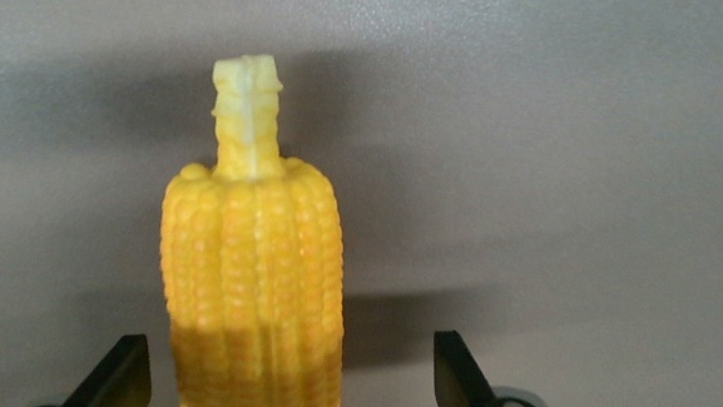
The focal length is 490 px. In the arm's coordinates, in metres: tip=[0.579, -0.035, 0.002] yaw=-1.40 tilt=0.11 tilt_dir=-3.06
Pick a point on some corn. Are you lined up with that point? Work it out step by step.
Corn: pixel (251, 232)
Where the gripper would land: (292, 338)
Gap right in the image ≈ -0.007 m
Gap up in the image ≈ 0.051 m
Image right, in the arm's axes = (cos(yaw), sin(yaw)) = (cos(-1.40), sin(-1.40)) = (0.170, -0.985)
Image up, in the arm's axes = (-sin(yaw), cos(yaw)) = (0.985, 0.170)
Move = gap right × image right + gap up × image up = -0.007 × (0.170, -0.985) + 0.051 × (0.985, 0.170) = (0.049, 0.016) m
New position = tip + move = (0.579, -0.035) + (0.049, 0.016) = (0.628, -0.019) m
Length of the move = √(0.049² + 0.016²) = 0.052 m
Lined up (within 0.02 m)? 0.052 ≥ 0.02, so no
